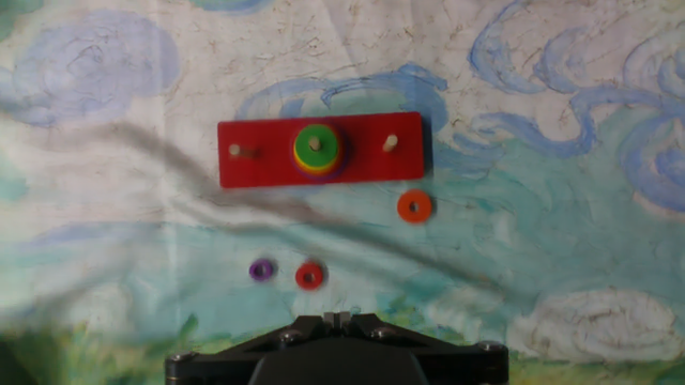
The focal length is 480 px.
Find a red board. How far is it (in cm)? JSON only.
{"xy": [264, 137], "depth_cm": 42.2}
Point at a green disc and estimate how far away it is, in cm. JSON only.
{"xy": [319, 158], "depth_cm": 38.6}
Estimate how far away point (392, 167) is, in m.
0.417
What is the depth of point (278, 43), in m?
0.433
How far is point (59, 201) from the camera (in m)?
0.436
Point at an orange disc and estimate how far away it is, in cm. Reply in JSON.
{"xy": [414, 206], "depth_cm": 42.5}
